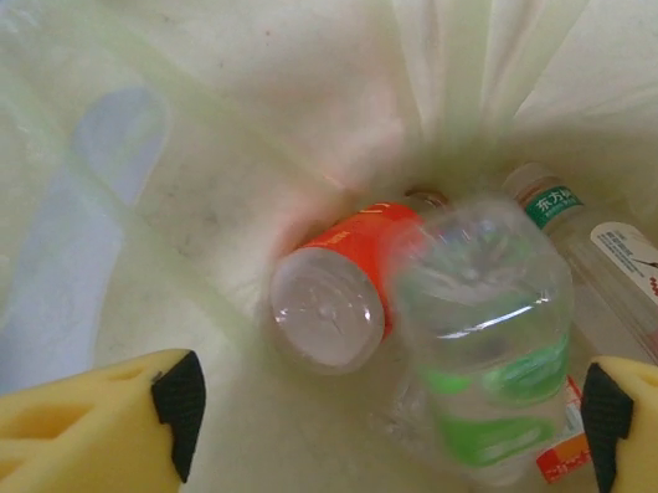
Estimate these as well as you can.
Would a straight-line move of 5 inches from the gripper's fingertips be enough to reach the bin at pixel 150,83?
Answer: yes
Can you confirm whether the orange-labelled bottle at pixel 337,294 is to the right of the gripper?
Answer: no
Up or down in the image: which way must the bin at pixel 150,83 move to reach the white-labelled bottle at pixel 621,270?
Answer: down
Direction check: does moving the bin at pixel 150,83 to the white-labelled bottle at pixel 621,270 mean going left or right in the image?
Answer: right
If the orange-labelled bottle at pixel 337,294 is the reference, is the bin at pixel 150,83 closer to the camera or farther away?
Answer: closer
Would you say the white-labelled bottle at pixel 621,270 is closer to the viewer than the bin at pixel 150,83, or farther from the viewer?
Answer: farther
